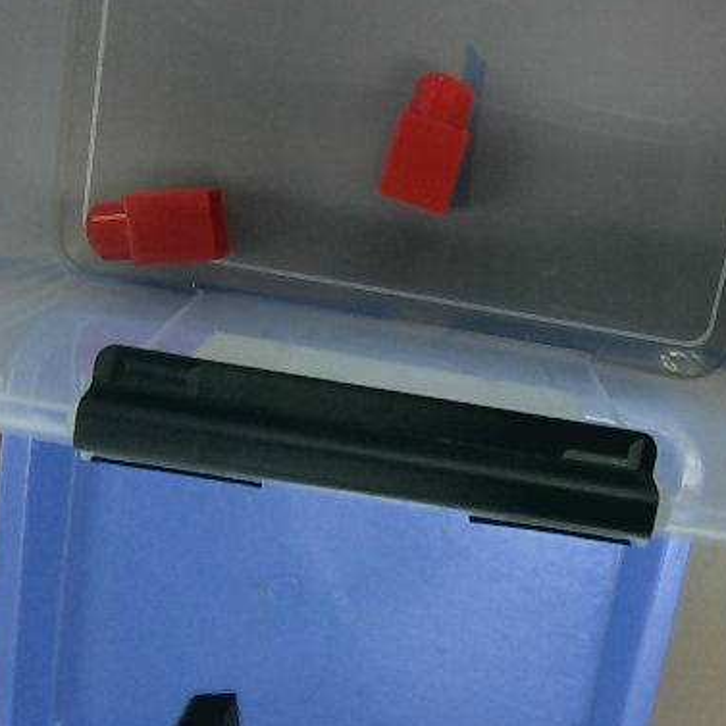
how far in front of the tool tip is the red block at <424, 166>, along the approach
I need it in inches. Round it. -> 9 inches
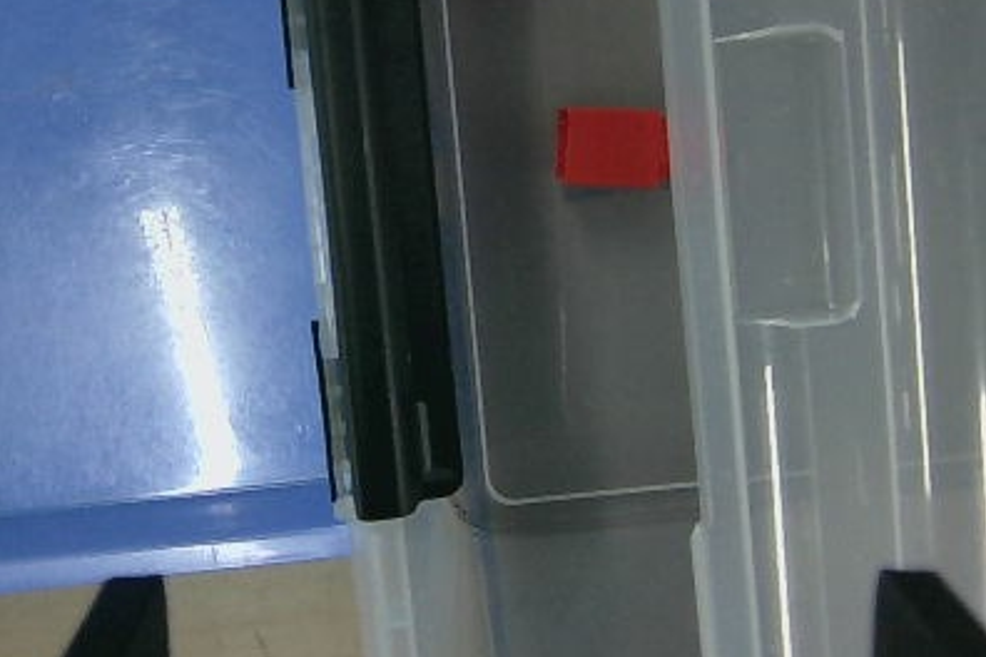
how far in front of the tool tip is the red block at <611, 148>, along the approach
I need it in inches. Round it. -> 12 inches
